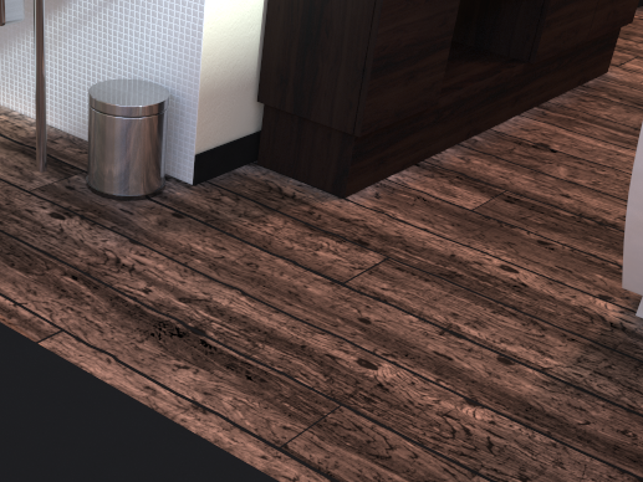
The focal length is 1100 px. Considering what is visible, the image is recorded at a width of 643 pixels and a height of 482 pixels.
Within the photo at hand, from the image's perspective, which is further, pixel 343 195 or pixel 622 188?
pixel 622 188

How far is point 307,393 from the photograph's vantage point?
2.29m

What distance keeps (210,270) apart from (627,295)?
105cm

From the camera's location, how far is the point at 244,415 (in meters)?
2.19

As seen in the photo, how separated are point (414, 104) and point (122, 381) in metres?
1.37

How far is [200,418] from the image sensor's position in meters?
2.17

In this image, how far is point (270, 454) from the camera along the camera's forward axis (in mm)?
2093

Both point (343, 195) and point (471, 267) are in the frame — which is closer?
point (471, 267)

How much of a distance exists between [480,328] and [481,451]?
471 mm

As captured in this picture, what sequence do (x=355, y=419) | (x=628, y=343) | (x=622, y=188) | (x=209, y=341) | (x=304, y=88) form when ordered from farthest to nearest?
(x=622, y=188) → (x=304, y=88) → (x=628, y=343) → (x=209, y=341) → (x=355, y=419)

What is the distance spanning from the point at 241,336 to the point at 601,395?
2.58ft

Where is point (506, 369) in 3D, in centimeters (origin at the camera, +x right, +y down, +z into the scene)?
(41, 28, 246)

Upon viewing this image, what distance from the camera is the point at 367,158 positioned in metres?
3.18

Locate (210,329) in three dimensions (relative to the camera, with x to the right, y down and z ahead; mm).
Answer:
(-249, 200, 2458)

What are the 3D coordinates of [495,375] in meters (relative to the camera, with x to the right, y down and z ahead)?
(0.38, 0.30, 2.43)

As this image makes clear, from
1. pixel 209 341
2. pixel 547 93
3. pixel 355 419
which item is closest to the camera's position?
pixel 355 419

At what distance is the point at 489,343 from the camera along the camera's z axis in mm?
2547

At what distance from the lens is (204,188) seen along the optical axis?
3.13 m

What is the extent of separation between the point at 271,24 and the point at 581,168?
1.13 meters

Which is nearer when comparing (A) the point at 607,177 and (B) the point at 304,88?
(B) the point at 304,88

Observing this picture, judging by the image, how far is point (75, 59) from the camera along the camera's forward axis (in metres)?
3.24

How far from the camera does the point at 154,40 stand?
9.91ft

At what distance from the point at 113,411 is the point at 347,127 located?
88.3 inches
